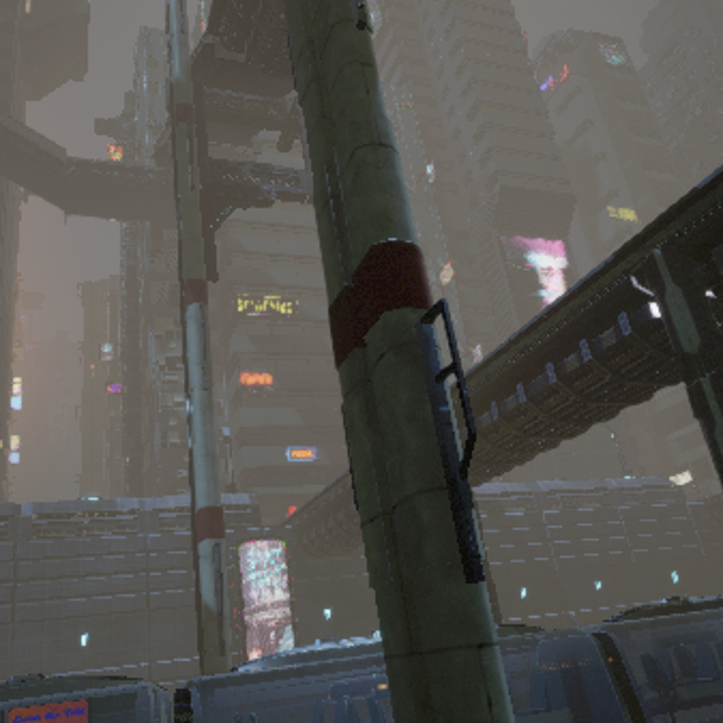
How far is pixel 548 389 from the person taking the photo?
60.7ft

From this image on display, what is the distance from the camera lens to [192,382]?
2498cm

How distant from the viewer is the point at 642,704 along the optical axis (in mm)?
13135

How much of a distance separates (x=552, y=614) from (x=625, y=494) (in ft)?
36.5

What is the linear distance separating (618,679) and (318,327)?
4320cm

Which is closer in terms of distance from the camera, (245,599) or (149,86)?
(245,599)

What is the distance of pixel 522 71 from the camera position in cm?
7743

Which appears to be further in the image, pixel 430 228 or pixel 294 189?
pixel 430 228

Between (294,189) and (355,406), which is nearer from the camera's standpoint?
(355,406)

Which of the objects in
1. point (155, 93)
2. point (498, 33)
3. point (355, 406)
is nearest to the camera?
point (355, 406)

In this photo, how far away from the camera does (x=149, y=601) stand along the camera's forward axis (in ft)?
108

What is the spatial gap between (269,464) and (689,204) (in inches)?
1499

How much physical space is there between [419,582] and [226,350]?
46.5 m

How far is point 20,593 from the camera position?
3049 centimetres

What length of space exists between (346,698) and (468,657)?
6.01 meters

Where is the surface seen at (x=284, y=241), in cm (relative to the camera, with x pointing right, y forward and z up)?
(-661, 5692, 994)

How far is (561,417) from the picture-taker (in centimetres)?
1937

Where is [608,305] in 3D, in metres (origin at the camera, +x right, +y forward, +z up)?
(5.56, 16.09, 1.26)

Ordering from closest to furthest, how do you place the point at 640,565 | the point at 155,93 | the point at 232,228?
the point at 640,565
the point at 232,228
the point at 155,93

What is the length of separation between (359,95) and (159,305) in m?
43.4

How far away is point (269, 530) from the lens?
3623 cm

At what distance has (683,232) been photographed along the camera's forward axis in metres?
14.3

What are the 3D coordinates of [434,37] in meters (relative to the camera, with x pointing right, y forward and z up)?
(8.09, 80.85, 37.34)
